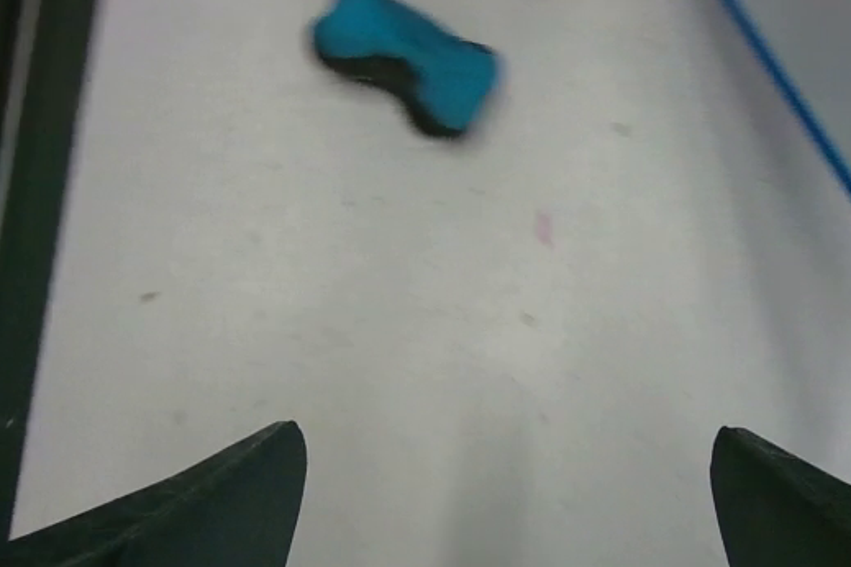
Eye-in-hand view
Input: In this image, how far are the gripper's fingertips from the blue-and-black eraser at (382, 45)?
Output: Approximately 8in.
